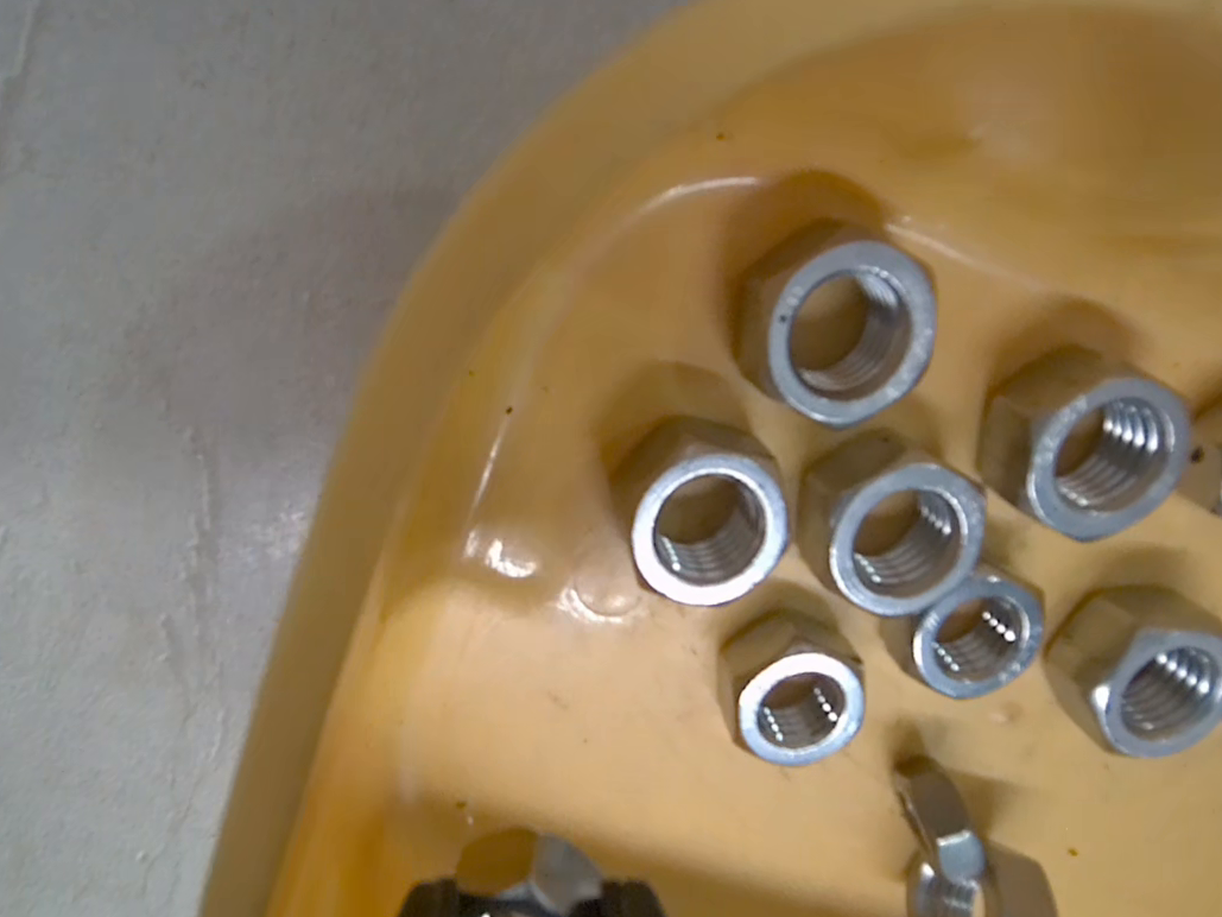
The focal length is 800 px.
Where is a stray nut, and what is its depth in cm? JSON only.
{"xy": [1139, 661], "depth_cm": 12.6}
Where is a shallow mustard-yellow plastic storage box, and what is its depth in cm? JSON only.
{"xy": [1203, 156], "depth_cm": 11.1}
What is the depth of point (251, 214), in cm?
11.0
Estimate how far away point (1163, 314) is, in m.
0.120
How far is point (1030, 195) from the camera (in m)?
0.113
